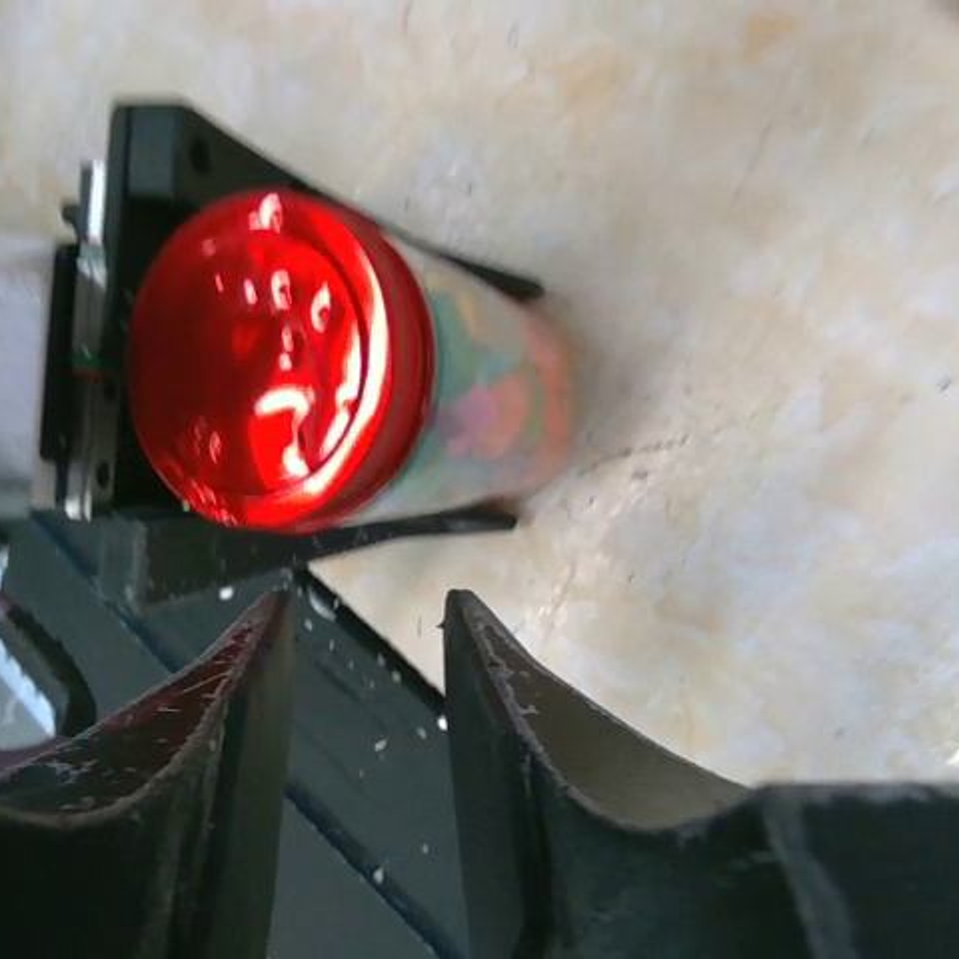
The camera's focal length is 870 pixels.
Query: How far ahead along the tool axis is the red lid from the TCP?
a: 1.7 in b: 2.7 in
Result: a
Query: left/right distance from the fingertips to the red lid
[inches]
Result: 0.6 in left
